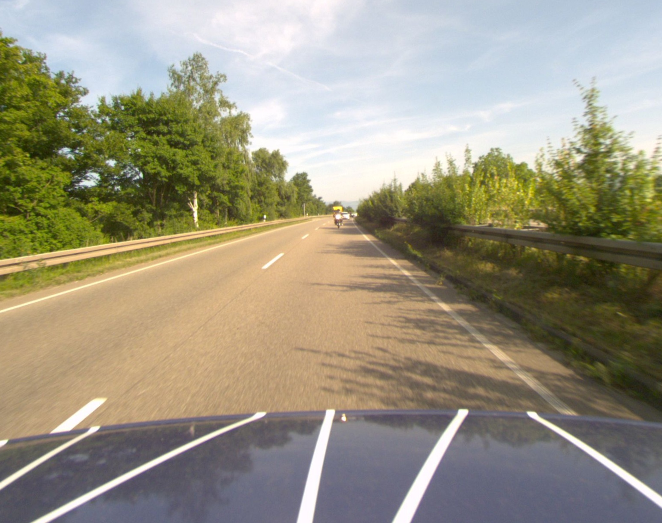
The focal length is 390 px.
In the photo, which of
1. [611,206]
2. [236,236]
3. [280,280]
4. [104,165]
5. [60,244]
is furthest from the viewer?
[236,236]

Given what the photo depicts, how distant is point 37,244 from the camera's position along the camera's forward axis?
13.3 meters

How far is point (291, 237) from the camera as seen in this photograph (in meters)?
24.9

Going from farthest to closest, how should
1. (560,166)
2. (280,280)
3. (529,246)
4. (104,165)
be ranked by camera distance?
(104,165)
(280,280)
(529,246)
(560,166)

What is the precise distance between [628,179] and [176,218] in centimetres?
2466

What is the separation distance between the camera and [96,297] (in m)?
8.47

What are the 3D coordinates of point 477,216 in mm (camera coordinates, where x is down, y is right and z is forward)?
(-1264, 4087, 10883)

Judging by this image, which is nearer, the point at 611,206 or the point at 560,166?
the point at 611,206

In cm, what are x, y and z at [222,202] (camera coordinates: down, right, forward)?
(-529, -970, 3453)

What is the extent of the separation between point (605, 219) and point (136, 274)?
442 inches

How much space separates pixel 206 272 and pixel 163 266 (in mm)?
2642

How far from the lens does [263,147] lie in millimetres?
60876

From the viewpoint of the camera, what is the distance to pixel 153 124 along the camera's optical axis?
20039 mm

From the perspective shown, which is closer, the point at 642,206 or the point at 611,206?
the point at 642,206

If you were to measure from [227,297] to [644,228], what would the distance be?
274 inches

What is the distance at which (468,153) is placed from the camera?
11659 millimetres

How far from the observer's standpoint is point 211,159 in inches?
955

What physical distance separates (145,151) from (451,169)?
15.1 m

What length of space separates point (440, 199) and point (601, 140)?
6640 mm

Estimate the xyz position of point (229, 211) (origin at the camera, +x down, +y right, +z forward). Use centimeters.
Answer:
(-533, -1075, 4087)

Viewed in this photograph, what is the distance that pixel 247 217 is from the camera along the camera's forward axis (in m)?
41.5

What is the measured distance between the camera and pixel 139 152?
62.1ft

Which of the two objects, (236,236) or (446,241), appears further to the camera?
(236,236)
